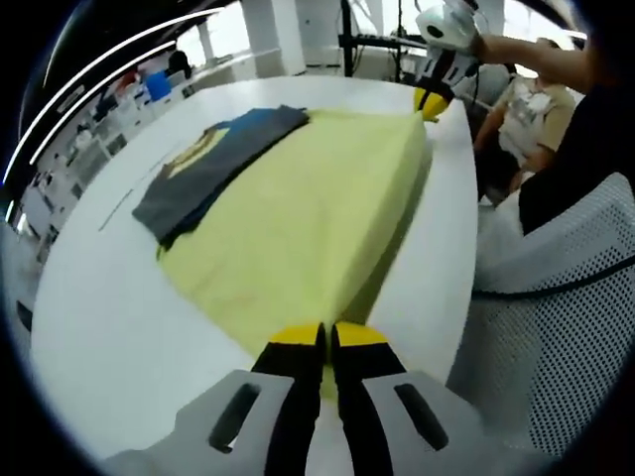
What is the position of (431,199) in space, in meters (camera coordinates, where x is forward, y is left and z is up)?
(0.205, -0.112, 0.035)

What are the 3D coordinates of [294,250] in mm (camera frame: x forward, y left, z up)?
(183, 28, -15)

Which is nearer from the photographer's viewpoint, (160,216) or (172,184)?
(160,216)

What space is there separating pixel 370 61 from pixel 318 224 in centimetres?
208.4

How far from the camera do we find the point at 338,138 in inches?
11.20

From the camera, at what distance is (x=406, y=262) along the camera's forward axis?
0.551ft

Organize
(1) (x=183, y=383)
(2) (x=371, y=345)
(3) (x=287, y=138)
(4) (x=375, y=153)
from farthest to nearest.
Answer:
(3) (x=287, y=138), (4) (x=375, y=153), (1) (x=183, y=383), (2) (x=371, y=345)

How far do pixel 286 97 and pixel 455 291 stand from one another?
515 mm

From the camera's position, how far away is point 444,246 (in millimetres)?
172

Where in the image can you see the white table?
[109, 297]

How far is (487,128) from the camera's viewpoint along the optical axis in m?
0.73

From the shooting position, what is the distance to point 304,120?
0.32m

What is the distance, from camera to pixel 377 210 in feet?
0.61

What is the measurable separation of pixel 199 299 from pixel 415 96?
0.36m

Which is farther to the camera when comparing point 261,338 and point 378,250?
point 378,250

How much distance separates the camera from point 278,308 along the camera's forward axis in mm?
153

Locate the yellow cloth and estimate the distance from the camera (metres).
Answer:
[308, 218], 0.201 metres

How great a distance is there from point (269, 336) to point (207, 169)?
25.5cm

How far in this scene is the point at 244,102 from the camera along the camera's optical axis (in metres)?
0.46
